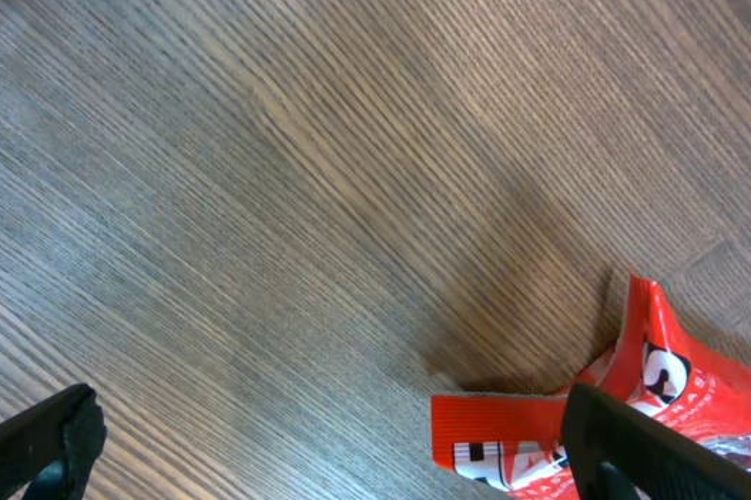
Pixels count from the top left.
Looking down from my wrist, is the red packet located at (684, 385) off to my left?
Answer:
nope
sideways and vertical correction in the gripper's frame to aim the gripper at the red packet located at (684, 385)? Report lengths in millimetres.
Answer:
Right by 129 millimetres; down by 48 millimetres.
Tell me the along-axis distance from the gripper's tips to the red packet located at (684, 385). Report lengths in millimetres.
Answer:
Approximately 58 millimetres.
